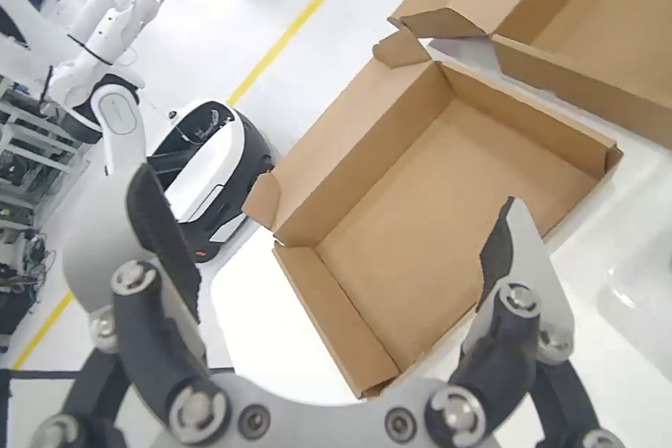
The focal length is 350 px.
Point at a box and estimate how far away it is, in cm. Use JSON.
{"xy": [381, 208], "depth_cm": 45.9}
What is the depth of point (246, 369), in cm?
48.6
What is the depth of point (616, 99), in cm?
30.6
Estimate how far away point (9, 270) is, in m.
2.992
